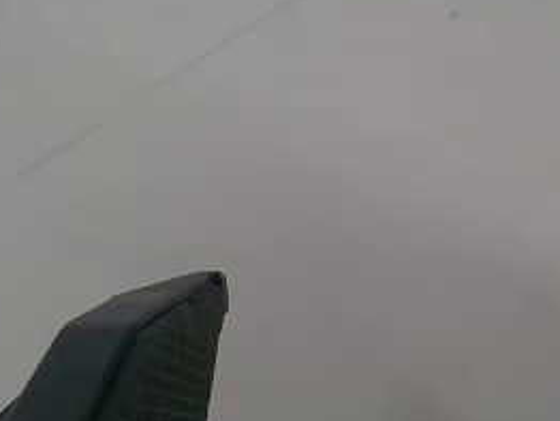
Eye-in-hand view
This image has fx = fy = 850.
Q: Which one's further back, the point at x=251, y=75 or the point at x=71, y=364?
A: point at x=251, y=75
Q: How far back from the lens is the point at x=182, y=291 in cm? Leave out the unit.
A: 9.3
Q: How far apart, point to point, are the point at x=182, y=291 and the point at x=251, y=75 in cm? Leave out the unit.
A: 21.0
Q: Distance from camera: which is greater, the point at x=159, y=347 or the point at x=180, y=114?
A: point at x=180, y=114
